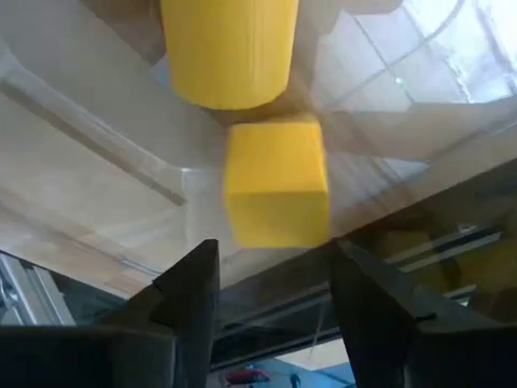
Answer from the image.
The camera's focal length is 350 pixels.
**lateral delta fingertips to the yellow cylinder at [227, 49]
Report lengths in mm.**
13 mm to the left

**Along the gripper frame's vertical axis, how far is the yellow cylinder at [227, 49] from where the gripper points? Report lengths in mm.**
59 mm up

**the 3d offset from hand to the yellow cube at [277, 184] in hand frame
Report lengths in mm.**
1 mm to the right, 23 mm up and 1 mm forward

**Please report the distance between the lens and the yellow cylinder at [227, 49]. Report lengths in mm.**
approx. 78 mm

